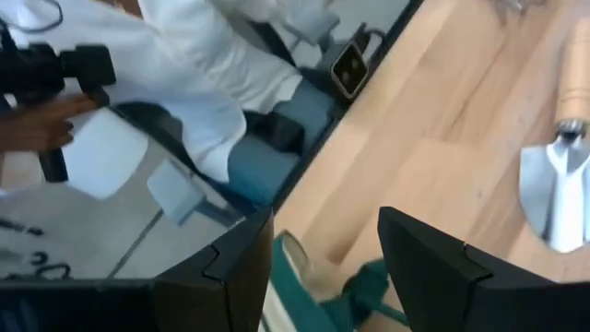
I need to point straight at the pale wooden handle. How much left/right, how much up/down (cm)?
17.5 to the right, 3.9 up
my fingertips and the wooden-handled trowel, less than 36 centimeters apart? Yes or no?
Yes.
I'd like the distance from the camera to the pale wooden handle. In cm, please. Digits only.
19.9
